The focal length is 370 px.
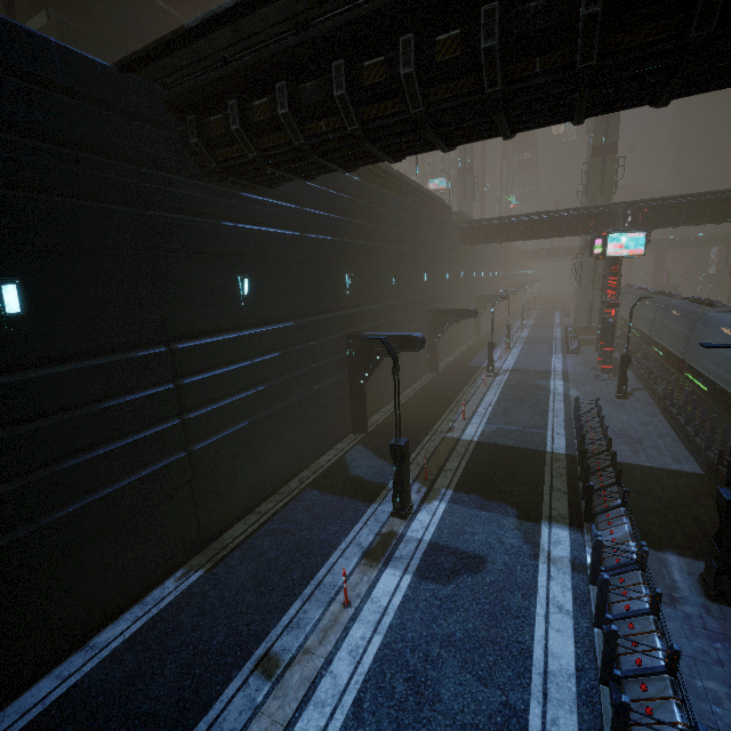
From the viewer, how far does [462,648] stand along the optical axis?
7312mm

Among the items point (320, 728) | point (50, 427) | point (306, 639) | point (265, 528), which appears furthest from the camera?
point (265, 528)

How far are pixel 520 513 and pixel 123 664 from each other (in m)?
10.5

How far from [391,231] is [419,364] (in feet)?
33.7

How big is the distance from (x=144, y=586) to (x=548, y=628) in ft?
31.0

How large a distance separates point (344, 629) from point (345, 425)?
10237 mm

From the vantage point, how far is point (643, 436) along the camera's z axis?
52.2ft

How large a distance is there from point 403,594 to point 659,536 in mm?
7348

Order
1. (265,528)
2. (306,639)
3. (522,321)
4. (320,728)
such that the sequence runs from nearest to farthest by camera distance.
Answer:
(320,728) → (306,639) → (265,528) → (522,321)

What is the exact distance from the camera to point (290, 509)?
12.1 m

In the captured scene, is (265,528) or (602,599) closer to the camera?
(602,599)

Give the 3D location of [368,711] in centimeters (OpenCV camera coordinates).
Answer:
(5, 598, 633)

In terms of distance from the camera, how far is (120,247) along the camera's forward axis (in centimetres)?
816

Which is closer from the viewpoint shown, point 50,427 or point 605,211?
point 50,427

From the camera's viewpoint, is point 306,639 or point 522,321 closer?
point 306,639

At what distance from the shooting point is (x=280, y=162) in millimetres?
9086

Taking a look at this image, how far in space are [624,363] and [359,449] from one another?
1557cm

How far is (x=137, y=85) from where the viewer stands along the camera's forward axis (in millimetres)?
8094

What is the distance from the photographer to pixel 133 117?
8195 millimetres

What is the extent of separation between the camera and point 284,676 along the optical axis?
22.8 feet

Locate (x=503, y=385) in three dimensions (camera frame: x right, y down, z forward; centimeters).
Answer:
(916, 133, 2431)

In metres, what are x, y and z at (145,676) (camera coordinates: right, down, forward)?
(-4.27, 6.04, 7.09)

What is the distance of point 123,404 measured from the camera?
8219 mm
